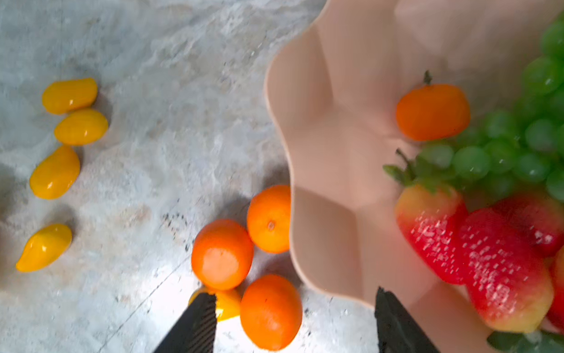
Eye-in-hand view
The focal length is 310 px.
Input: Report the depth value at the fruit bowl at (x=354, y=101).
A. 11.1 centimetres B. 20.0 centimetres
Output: B.
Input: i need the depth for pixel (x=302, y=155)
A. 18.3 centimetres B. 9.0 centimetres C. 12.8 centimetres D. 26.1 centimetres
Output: A.
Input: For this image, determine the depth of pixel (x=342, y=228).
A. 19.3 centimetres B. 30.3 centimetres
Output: A.
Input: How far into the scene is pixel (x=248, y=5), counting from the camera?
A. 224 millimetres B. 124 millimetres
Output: A.
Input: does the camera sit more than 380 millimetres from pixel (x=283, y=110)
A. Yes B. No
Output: B.
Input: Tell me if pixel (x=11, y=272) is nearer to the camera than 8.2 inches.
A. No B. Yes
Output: A.
